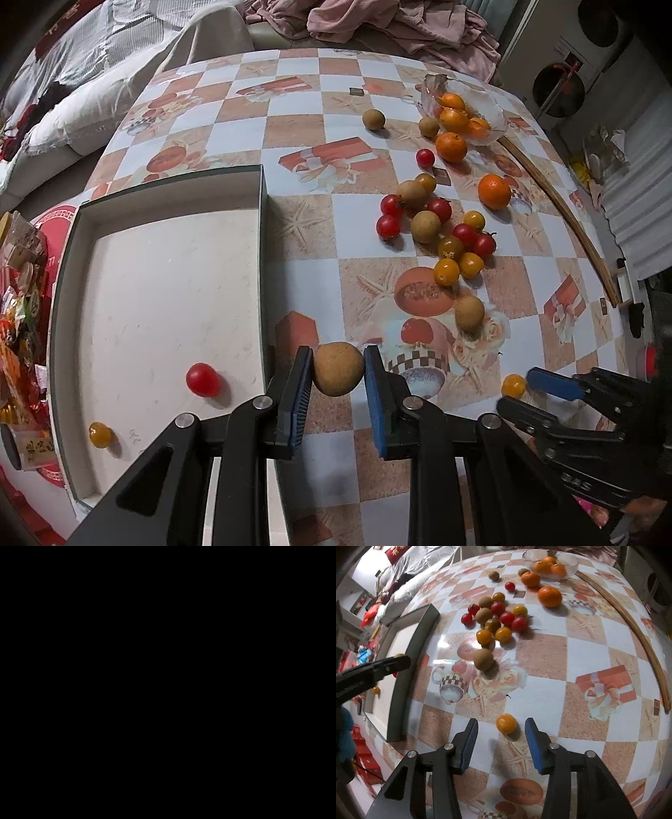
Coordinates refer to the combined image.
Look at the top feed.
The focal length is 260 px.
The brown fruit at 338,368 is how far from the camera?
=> Approx. 10.2 centimetres
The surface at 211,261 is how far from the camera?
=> Approx. 18.2 centimetres
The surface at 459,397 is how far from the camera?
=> Approx. 17.2 centimetres
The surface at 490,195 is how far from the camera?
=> Approx. 21.6 centimetres
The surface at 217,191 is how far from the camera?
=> Approx. 19.3 centimetres
